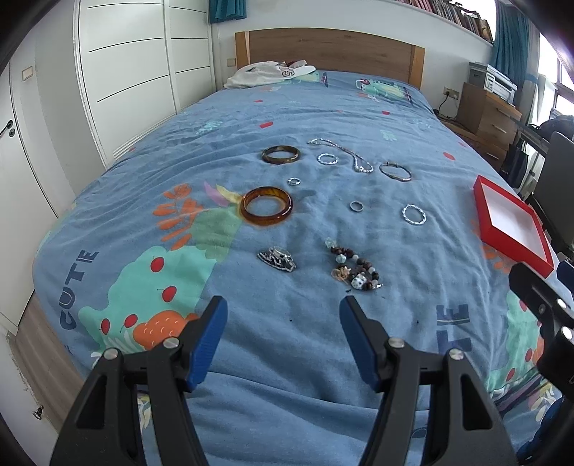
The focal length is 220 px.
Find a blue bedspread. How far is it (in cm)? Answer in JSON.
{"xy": [323, 118], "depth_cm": 58.9}
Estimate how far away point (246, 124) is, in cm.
55.0
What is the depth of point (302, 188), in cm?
34.2
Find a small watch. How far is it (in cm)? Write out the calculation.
Position in the image: (278, 259)
Edge pixels: (262, 250), (296, 267)
Apparent span = √((296 − 262)² + (267 − 250)²) = 38 px
Physical span ≈ 4.7 cm
Distance = focal length × physical span ÷ apparent span = 220 × 4.7 ÷ 38 = 27.2 cm
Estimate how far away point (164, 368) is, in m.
0.058
